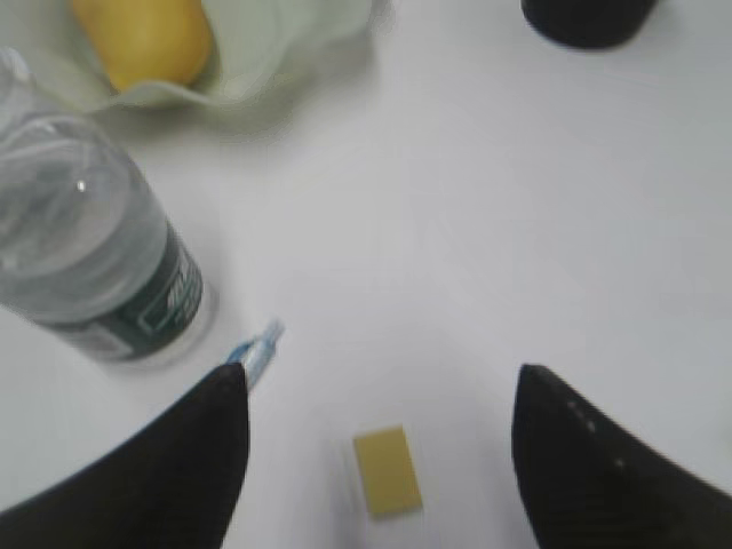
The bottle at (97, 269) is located 99mm from the end effector's fingertips.
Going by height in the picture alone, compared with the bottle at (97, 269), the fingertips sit lower.
